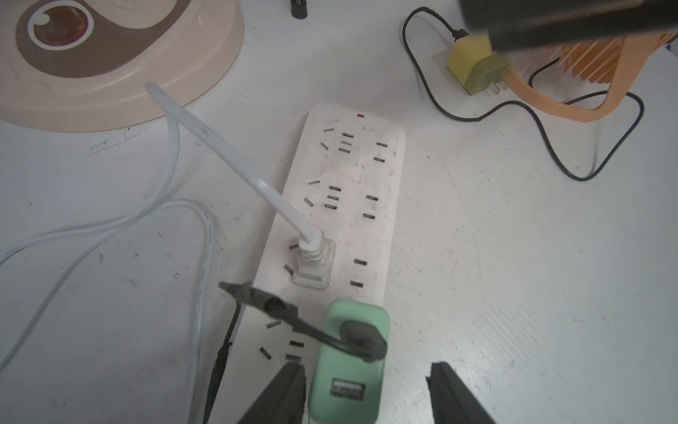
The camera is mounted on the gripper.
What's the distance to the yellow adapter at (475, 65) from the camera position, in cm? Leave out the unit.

23.3

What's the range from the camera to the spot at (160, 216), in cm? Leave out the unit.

17.5

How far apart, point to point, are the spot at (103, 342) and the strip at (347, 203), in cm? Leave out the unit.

16.8

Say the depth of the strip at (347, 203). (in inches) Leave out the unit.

7.0

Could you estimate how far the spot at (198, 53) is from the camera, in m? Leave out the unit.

0.199

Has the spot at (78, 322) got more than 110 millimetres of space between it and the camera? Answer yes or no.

yes

